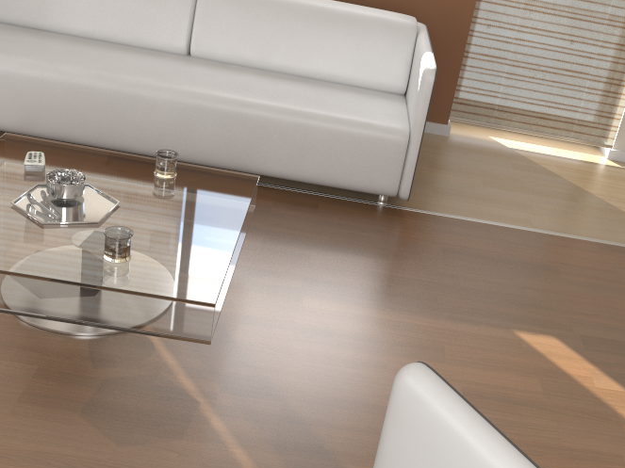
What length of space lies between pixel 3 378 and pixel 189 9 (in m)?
2.19

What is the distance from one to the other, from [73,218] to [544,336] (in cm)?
162

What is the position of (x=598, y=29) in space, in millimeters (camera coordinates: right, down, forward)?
(1572, -1127, 4479)

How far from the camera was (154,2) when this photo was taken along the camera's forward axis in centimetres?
394

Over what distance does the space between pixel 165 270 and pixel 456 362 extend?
3.23 feet

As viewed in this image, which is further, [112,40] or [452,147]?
[452,147]

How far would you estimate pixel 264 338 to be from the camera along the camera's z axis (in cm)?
265

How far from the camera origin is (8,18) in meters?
3.97

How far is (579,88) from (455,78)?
0.72 meters

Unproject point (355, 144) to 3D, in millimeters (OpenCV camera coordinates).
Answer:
(185, -379, 3528)

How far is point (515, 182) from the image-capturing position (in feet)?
13.8

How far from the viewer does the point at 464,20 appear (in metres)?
4.44

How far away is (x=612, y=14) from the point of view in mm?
4437

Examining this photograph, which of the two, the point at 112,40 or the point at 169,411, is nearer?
the point at 169,411

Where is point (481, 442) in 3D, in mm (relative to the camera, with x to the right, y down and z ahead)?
(269, 332, 1321)

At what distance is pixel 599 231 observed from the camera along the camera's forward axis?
12.5ft

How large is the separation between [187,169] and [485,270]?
1.22 m

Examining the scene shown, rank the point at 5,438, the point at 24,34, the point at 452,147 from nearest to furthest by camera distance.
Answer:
1. the point at 5,438
2. the point at 24,34
3. the point at 452,147

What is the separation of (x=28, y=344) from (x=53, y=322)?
0.37ft

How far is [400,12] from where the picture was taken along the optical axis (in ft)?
14.6

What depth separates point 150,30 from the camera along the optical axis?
396 cm

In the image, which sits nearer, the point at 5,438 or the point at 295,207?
the point at 5,438

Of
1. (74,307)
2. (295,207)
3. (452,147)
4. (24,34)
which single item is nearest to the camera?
(74,307)
